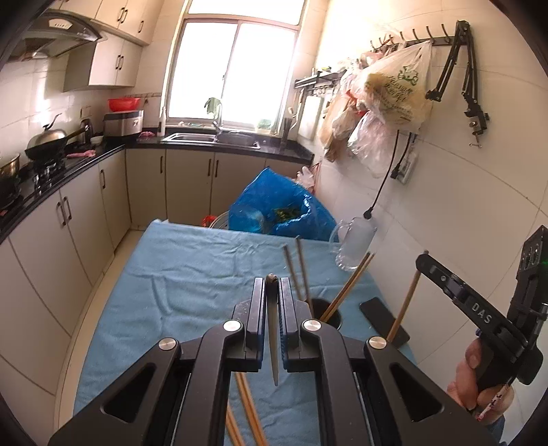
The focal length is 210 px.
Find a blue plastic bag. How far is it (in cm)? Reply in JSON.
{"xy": [271, 191], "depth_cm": 89.3}
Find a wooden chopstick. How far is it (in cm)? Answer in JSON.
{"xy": [246, 397], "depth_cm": 26.5}
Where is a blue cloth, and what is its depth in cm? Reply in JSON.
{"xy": [183, 279], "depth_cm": 45.4}
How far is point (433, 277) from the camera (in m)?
0.152
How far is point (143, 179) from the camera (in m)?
1.389
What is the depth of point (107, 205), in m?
1.124
